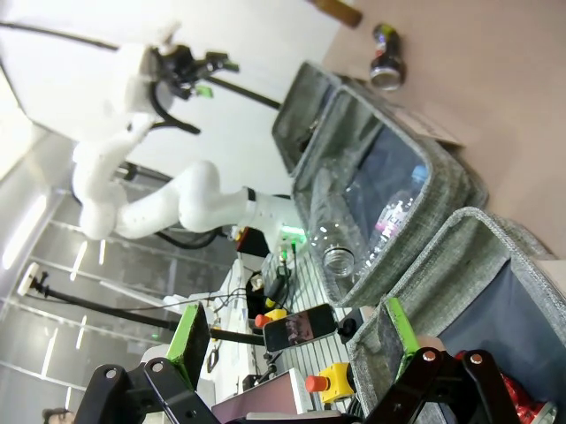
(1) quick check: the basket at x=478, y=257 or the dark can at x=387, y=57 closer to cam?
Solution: That would be the basket.
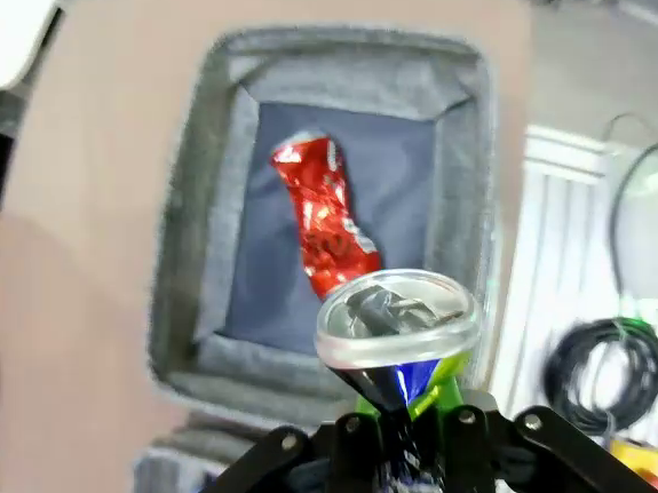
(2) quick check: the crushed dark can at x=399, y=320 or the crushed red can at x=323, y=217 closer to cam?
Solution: That would be the crushed dark can.
